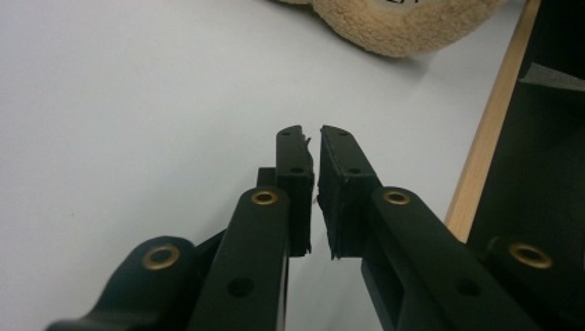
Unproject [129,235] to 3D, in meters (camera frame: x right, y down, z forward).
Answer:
(-0.073, 0.031, 0.133)

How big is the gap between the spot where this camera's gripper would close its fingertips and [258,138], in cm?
6.5

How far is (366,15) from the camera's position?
200 mm

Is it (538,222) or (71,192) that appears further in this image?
(538,222)

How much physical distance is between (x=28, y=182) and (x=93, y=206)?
34mm

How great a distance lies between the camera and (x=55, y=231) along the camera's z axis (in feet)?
0.43

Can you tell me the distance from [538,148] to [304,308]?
9.21 inches

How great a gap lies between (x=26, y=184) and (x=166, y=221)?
0.225 feet

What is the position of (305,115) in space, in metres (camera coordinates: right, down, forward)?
(0.008, -0.030, 0.180)

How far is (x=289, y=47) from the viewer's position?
8.27 inches

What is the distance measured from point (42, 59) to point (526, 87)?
1.241 ft

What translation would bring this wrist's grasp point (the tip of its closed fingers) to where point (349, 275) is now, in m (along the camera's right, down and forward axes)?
(0.021, 0.055, 0.029)

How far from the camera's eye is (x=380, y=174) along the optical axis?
0.539 ft

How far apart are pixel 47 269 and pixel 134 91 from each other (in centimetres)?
10.1

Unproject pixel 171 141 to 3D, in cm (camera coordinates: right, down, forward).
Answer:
(-6.5, -1.3, 16.0)

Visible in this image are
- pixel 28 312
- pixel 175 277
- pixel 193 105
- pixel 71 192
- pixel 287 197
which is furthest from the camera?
pixel 193 105

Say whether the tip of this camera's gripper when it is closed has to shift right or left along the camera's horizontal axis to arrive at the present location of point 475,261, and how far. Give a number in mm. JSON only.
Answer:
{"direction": "right", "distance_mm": 29}

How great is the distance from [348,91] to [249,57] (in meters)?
0.07

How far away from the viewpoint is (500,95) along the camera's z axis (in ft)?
0.71

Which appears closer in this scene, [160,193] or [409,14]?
[160,193]

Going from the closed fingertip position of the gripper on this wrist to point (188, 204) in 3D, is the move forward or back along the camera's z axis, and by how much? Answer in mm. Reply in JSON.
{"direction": "forward", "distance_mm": 35}

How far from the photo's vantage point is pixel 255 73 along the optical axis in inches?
7.61

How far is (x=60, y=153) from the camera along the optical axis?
0.15m

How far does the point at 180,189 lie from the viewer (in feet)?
0.48

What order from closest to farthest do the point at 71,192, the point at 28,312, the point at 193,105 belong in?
1. the point at 28,312
2. the point at 71,192
3. the point at 193,105

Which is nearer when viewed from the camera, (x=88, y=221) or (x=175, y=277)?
(x=175, y=277)

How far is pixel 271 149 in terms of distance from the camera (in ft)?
0.54
